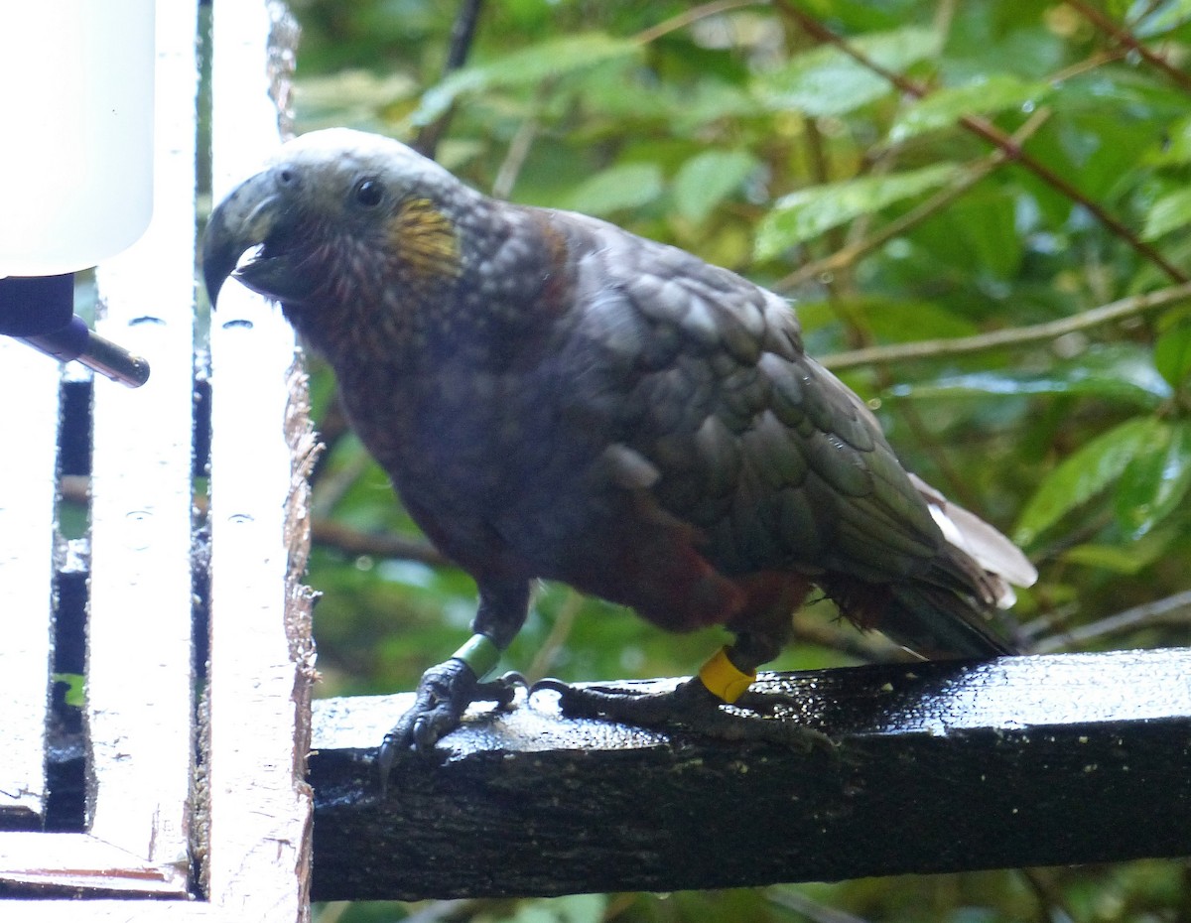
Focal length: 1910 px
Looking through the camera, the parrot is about 84.9 centimetres away.
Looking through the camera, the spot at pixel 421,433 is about 85.3 centimetres away.
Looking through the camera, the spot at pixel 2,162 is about 63.2 centimetres away.
